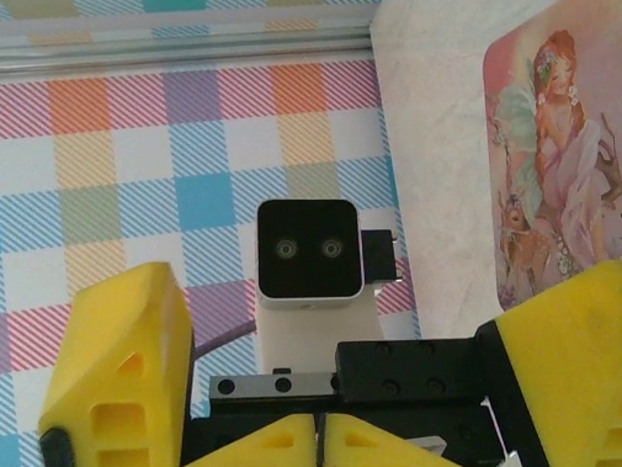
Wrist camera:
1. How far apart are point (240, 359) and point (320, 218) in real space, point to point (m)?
Roughly 0.586 meters
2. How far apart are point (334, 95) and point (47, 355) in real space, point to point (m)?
Roughly 0.611 meters
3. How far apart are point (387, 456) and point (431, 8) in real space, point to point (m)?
Roughly 0.597 meters
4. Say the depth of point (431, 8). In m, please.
Roughly 0.574 meters
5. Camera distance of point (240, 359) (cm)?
Roughly 73.5 centimeters
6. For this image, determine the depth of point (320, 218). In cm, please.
Roughly 19.6 centimeters
